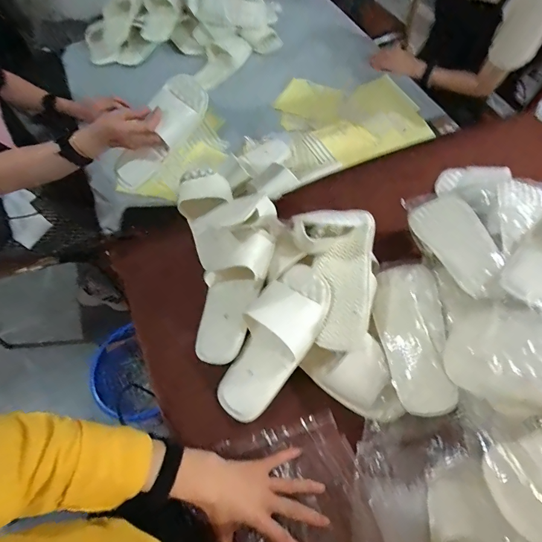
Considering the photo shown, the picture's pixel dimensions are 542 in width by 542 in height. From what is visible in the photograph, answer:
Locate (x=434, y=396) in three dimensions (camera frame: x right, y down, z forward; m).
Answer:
(0.219, 0.168, 0.487)

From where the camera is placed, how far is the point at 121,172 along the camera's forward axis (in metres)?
0.725

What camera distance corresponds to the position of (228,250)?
636mm

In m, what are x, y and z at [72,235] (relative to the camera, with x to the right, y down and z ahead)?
(-0.549, -0.098, 1.008)

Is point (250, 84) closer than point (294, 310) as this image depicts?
No

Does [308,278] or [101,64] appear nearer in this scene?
[308,278]

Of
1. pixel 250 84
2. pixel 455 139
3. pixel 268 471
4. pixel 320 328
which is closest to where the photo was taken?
pixel 268 471

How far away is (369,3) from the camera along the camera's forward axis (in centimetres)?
159.7

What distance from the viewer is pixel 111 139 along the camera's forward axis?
65.5 centimetres

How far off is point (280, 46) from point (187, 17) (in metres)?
0.316

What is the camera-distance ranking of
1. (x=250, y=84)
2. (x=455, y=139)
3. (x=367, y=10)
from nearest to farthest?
(x=455, y=139) < (x=250, y=84) < (x=367, y=10)

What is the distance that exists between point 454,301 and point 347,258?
0.168 metres

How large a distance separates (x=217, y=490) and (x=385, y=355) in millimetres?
290

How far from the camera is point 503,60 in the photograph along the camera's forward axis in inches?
37.90

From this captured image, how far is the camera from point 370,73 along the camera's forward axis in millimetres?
1451

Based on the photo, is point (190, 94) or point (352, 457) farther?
point (190, 94)

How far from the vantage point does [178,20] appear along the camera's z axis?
111.8 cm

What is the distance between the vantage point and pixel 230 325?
0.573 meters

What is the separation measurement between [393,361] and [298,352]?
138mm

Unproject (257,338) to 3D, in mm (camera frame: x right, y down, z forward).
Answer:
(-21, 106, 571)

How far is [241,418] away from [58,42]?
1.421 meters

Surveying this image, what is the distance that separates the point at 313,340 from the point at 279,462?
175 mm

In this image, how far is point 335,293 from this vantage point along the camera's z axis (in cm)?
56.8
